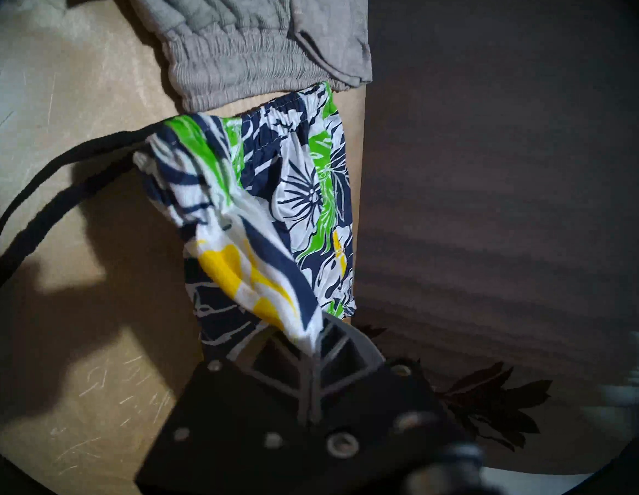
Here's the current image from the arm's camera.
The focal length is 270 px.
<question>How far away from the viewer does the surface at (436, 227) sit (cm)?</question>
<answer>98.7cm</answer>
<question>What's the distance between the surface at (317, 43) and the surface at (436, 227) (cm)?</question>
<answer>89.5cm</answer>
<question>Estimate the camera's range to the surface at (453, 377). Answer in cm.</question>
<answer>128.9cm</answer>
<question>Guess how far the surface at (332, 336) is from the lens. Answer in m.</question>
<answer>0.101m</answer>
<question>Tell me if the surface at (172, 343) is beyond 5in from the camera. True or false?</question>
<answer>true</answer>
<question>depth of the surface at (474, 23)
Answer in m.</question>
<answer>0.645m</answer>
